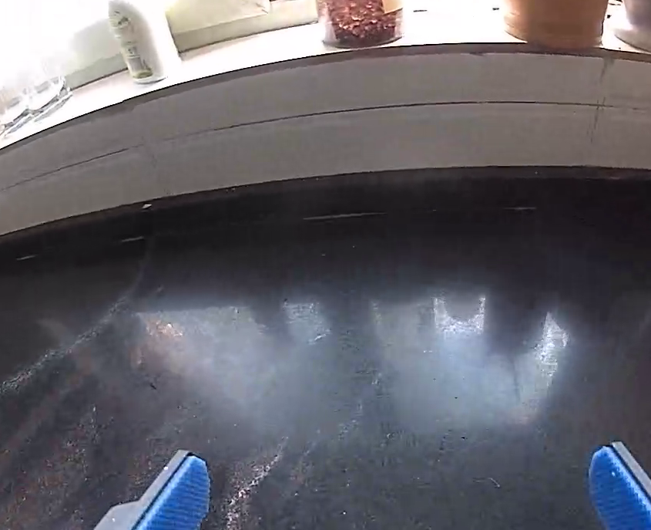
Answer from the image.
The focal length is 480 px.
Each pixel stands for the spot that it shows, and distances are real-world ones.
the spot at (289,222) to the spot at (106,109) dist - 9.3 in
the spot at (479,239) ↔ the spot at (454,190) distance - 2.2 in
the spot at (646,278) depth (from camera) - 14.4 in
